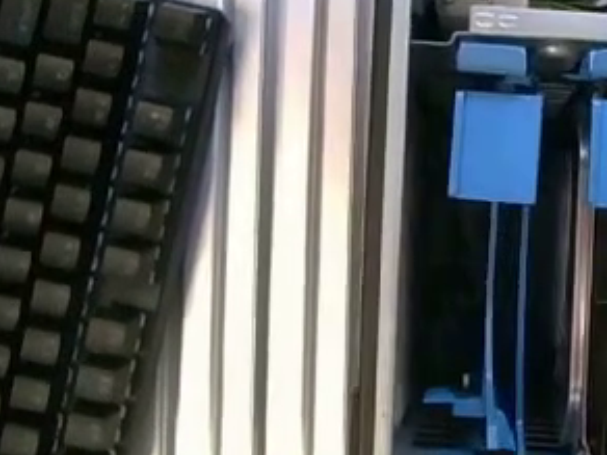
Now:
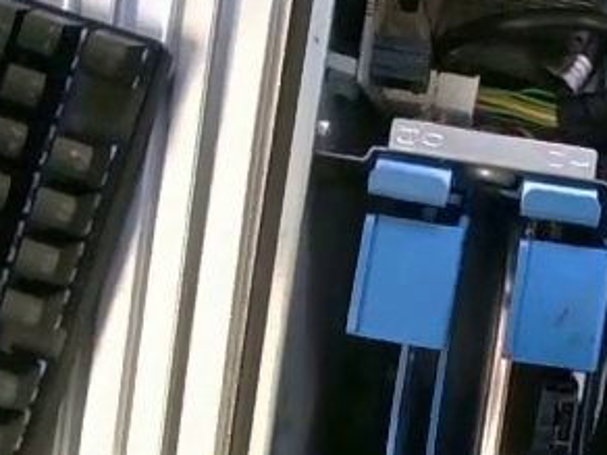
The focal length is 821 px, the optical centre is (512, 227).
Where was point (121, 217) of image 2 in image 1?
[198, 176]
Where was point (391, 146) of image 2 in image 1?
[472, 30]
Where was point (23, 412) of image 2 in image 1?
[129, 360]
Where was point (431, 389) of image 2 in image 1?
[516, 265]
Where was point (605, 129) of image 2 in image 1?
out of view
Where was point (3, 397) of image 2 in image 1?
[111, 345]
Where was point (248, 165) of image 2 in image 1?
[309, 118]
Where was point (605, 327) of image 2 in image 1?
out of view
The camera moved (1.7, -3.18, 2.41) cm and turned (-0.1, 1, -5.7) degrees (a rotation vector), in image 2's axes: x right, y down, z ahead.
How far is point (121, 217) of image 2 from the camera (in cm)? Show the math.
In image 1: (198, 176)
Lens distortion: small
With the camera's turn undone = (198, 176) rotated by (0.1, -1, 5.7) degrees = (188, 142)
Shift in y = 142 - 217 = -75 px
Pixels from centre = 142 - 227 = -85 px
Depth = (focal length * move down - pixels from centre * move ahead) / shift = (821 * (-3.18) - (-85) * 2.41) / (-75) = (-2610.78 - (-204.85)) / (-75) = -2405.93 / (-75) = 32.1 cm
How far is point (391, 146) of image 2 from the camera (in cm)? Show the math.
In image 1: (472, 30)
Lens distortion: small
With the camera's turn undone = (472, 30) rotated by (0.1, -1, 5.7) degrees = (477, 25)
Shift in y = 25 - 146 = -121 px
Pixels from centre = 25 - 227 = -202 px
Depth = (focal length * move down - pixels from centre * move ahead) / shift = (821 * (-3.18) - (-202) * 2.41) / (-121) = (-2610.78 - (-486.82)) / (-121) = -2123.96 / (-121) = 17.6 cm
